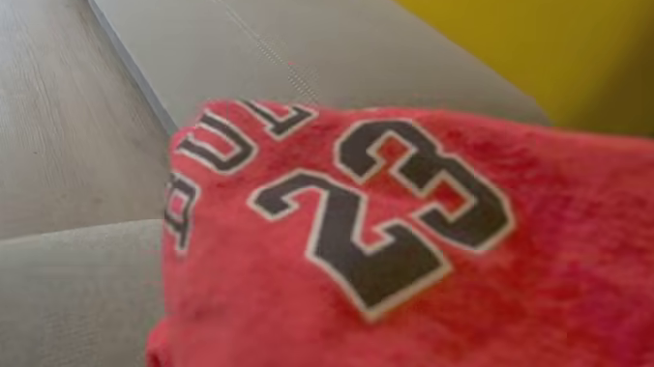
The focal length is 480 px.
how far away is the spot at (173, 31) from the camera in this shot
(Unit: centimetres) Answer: The depth is 78.8 centimetres.
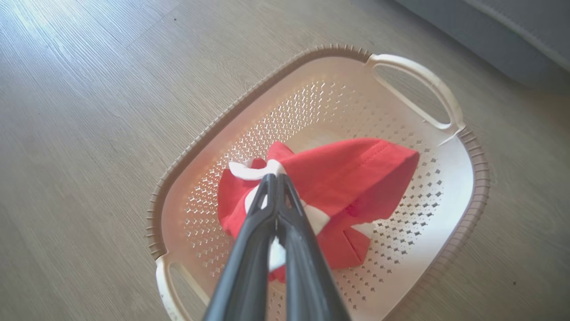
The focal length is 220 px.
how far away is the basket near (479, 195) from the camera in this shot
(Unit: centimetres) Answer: The depth is 18.8 centimetres.
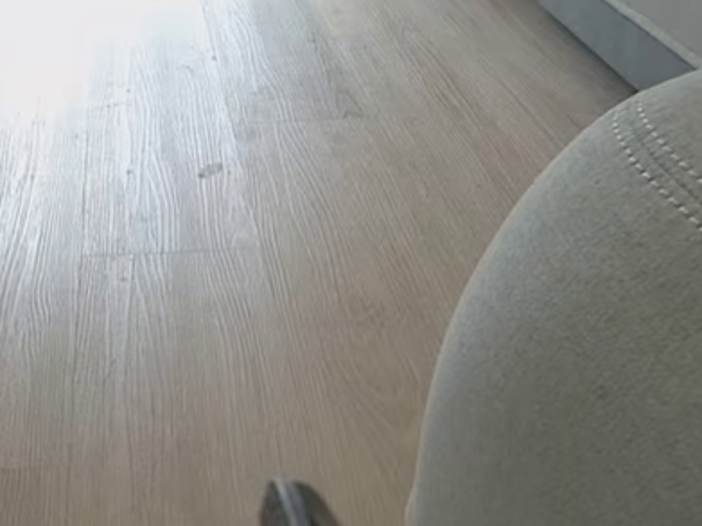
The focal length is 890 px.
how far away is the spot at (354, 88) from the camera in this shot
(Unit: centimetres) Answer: The depth is 120.6 centimetres.
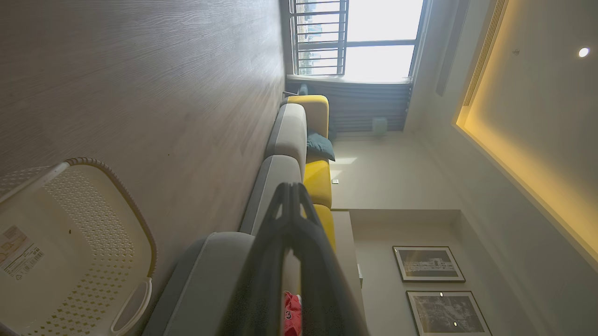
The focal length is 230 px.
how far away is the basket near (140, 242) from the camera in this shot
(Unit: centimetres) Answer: The depth is 46.7 centimetres.
